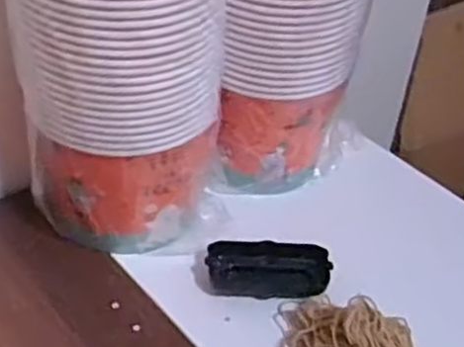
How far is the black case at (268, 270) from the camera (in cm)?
65.2
